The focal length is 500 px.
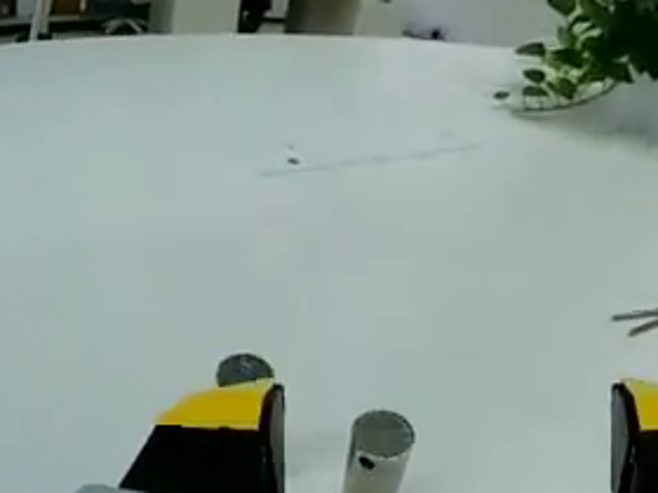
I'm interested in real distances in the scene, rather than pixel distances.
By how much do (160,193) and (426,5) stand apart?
3.709 metres

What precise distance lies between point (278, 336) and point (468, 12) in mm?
3480

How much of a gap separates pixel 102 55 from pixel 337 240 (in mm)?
586

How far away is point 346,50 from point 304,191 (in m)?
0.620

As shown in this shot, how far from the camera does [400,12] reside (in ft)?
10.209

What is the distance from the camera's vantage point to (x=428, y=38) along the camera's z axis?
3530 millimetres

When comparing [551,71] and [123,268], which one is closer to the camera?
[123,268]

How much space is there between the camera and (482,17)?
303.9 cm

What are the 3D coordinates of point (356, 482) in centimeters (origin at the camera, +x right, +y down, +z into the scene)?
(0.5, 7.8, 15.1)

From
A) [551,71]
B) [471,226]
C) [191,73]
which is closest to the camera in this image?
[471,226]

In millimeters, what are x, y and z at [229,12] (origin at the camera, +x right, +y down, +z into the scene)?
(-630, -1306, 2618)

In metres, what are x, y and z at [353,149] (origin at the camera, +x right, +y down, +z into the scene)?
(0.024, -0.098, 0.497)

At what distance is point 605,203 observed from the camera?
18.20 inches

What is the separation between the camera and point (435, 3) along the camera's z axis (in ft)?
11.138

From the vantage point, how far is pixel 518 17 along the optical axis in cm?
279.0

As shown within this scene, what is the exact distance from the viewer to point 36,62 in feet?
2.069

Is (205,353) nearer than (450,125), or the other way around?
(205,353)

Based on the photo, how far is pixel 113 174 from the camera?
1.280 feet

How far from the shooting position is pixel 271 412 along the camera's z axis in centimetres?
9.9

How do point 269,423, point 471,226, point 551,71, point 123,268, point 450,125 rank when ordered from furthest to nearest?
1. point 551,71
2. point 450,125
3. point 471,226
4. point 123,268
5. point 269,423

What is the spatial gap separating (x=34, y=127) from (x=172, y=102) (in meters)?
0.175

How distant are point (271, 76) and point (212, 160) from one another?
30.6 cm
